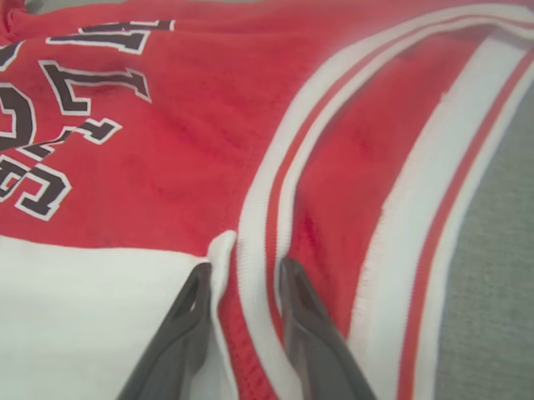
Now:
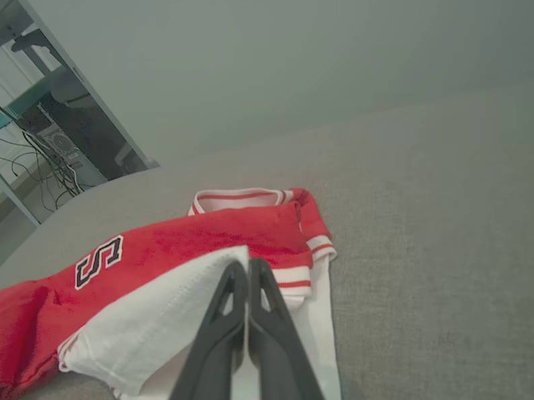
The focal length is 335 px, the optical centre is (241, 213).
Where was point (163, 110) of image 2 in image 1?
out of view
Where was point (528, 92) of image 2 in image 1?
out of view
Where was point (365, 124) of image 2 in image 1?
out of view
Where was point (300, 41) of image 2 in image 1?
out of view
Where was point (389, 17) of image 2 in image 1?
out of view
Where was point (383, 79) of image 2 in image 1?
out of view
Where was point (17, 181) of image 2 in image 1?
out of view
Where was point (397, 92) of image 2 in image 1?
out of view
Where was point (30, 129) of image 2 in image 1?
out of view
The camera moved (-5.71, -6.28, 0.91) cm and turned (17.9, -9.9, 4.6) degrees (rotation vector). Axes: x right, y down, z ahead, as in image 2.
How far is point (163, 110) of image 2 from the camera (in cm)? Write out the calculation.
Same point in image 1: out of view, so can't triangulate
Estimated depth ≈ 73.7 cm
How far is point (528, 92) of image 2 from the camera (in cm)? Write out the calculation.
Same point in image 1: out of view, so can't triangulate
Estimated depth ≈ 22.9 cm
